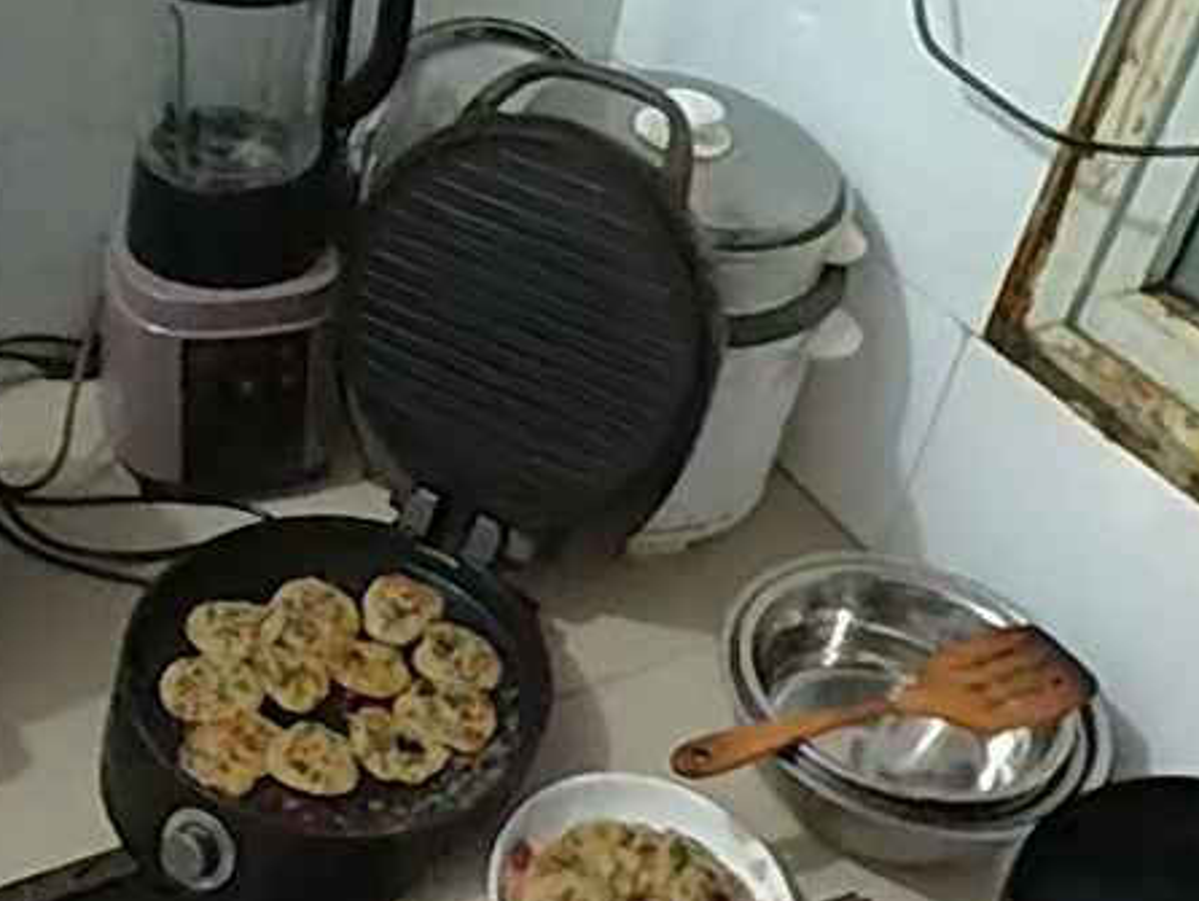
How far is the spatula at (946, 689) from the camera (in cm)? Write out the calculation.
Edges: (668, 759), (1094, 678)
True size ≈ 28.1 cm
Apparent size = √((1094 - 668)² + (759 - 678)²) = 434 px
Focal length ≈ 1540 px
Distance from the camera = focal length · true size / apparent size = 1540 · 28.1 / 434 = 99.7 cm
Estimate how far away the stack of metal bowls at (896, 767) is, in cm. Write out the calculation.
Edges: (735, 708), (1107, 708)
True size ≈ 25.0 cm
Apparent size = 1107 - 735 = 372 px
Distance from the camera = focal length · true size / apparent size = 1540 · 25.0 / 372 = 103.5 cm
